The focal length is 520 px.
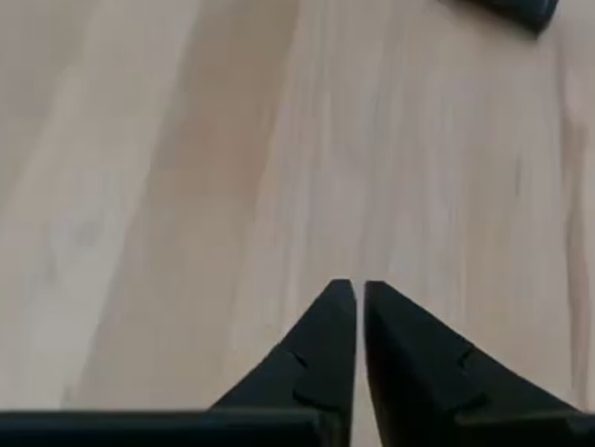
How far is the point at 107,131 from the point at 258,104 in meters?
0.066

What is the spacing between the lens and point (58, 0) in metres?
0.241

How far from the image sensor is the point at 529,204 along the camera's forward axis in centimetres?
23.4

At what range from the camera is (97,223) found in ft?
0.673

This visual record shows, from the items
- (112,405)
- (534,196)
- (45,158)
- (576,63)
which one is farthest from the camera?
(576,63)

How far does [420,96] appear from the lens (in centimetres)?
24.9

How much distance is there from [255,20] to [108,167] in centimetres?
10.2

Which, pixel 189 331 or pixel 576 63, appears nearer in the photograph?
pixel 189 331

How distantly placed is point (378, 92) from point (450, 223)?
7.1 cm

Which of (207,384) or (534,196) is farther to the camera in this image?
(534,196)

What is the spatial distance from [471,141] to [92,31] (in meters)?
0.183

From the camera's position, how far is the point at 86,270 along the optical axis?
198 mm

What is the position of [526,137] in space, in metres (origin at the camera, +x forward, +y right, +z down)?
(0.248, 0.111, -0.041)

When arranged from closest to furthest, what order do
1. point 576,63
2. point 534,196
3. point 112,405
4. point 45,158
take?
1. point 112,405
2. point 45,158
3. point 534,196
4. point 576,63

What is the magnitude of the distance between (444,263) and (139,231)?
125mm

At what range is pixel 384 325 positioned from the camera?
8.6 centimetres

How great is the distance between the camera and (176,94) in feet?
0.760

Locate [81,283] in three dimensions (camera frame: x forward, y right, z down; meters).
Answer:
(0.196, -0.080, 0.022)

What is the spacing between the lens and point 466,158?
0.239m

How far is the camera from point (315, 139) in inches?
9.16

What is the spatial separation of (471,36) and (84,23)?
19.1 centimetres

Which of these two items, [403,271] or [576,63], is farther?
[576,63]

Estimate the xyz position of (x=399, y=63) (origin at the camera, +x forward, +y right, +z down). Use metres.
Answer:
(0.255, 0.050, -0.079)
